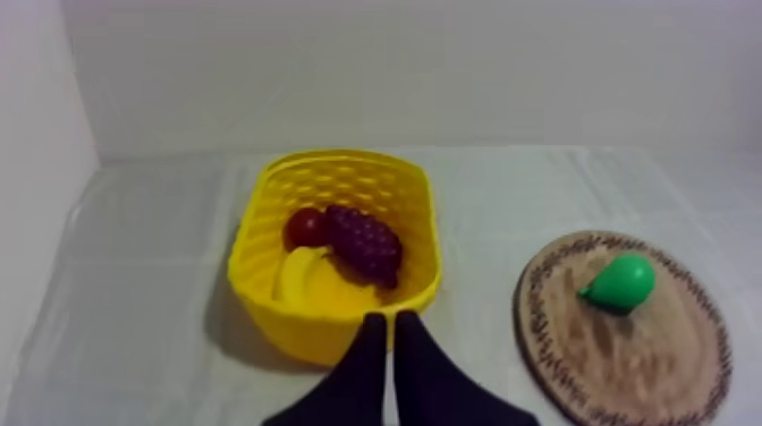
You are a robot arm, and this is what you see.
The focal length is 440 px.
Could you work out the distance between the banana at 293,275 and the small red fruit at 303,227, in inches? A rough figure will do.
3 inches.
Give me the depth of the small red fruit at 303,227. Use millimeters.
509 millimeters.
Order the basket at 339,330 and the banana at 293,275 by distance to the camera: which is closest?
The basket.
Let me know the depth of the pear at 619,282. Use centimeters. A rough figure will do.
46 centimeters.
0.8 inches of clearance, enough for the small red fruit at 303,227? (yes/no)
No.
